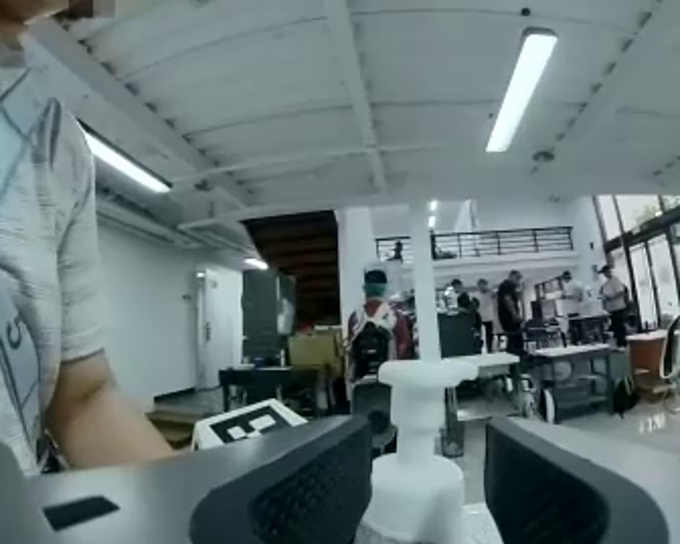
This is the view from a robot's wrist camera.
pixel (593,379)/pixel (561,96) closer to camera = pixel (561,96)
depth reading for pixel (612,9) = 0.96 m
point-to-point distance pixel (338,199)–pixel (302,49) = 1.87 m
deeper object, pixel (308,94) vs pixel (338,199) = pixel (338,199)
est. distance pixel (308,94) to pixel (561,96) = 1.99 m
